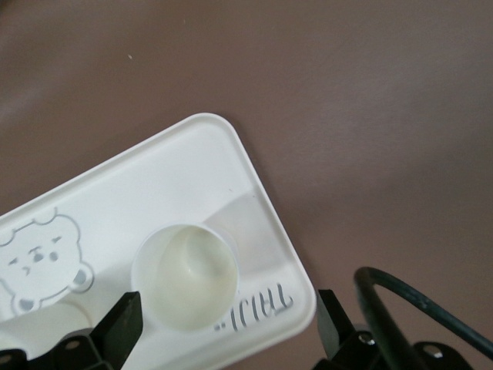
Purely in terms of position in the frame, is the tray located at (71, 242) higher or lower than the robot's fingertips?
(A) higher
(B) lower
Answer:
A
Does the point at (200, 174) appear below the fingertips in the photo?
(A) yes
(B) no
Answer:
B
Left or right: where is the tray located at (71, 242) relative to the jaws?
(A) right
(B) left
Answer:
B
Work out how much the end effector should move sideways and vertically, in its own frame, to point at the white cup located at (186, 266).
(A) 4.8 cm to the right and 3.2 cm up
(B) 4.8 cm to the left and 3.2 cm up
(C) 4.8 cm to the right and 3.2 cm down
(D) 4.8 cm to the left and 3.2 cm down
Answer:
D
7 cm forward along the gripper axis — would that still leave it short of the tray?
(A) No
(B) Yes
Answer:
B
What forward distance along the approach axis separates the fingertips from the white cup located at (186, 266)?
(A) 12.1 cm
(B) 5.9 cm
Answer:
A
